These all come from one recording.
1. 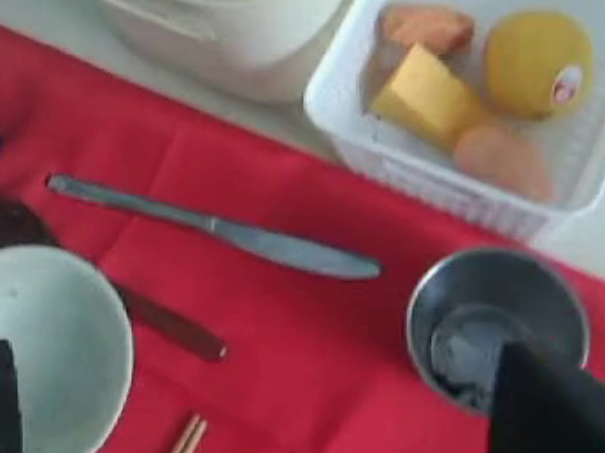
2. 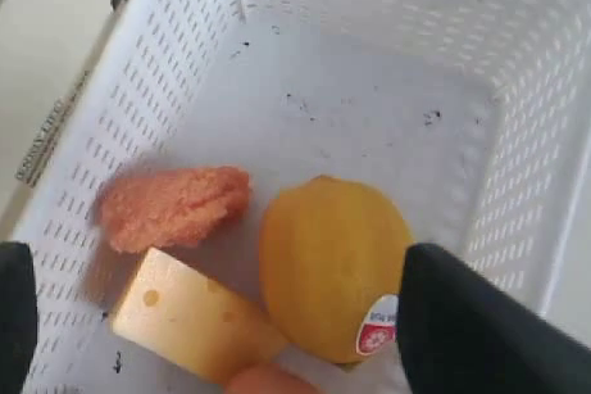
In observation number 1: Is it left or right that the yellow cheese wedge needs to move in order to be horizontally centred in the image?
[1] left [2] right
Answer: [1] left
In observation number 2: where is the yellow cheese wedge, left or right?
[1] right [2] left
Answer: [2] left
